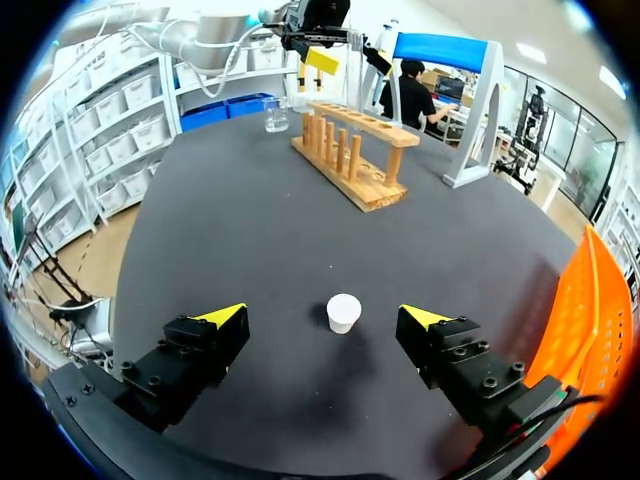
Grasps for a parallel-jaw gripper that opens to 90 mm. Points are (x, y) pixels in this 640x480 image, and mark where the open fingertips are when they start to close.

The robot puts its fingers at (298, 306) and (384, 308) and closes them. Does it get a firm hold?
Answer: Yes

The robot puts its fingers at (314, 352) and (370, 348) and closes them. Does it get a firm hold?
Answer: No

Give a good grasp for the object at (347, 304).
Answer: [[312, 314], [371, 325]]

